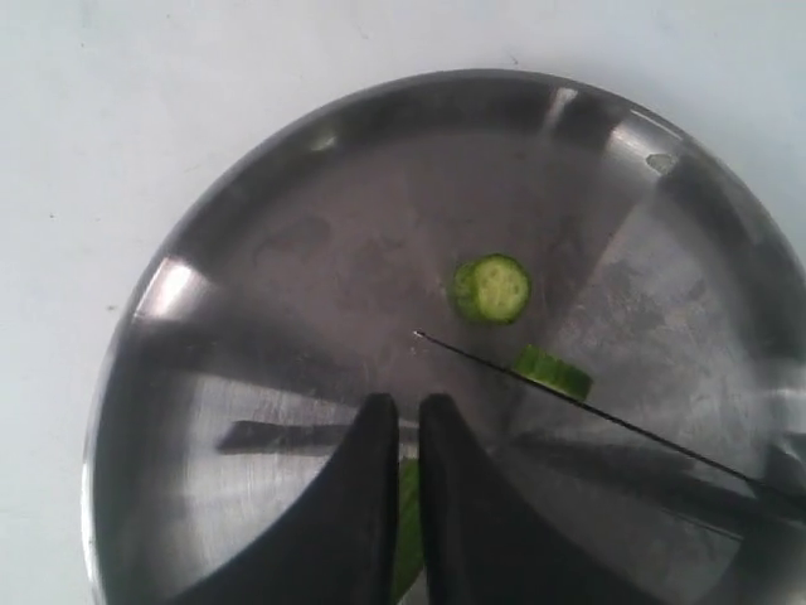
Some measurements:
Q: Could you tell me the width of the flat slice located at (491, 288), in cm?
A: 2.9
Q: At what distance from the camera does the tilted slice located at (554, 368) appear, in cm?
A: 22.6
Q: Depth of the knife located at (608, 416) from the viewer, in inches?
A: 9.1
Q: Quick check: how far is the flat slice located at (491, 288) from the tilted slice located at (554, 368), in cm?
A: 4.0
